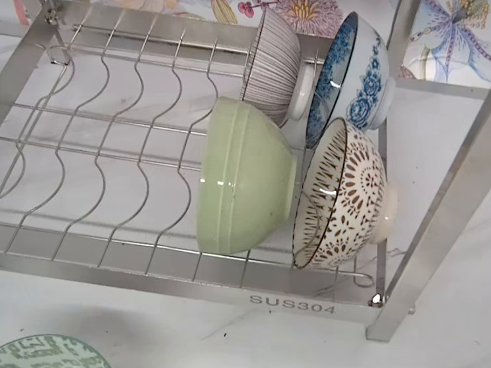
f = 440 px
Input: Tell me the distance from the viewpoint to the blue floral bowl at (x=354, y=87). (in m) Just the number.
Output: 0.359
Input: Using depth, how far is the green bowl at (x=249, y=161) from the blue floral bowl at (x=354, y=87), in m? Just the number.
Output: 0.118
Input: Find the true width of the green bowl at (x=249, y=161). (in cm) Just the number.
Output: 6.8
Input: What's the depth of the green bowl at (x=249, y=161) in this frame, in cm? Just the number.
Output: 30.1
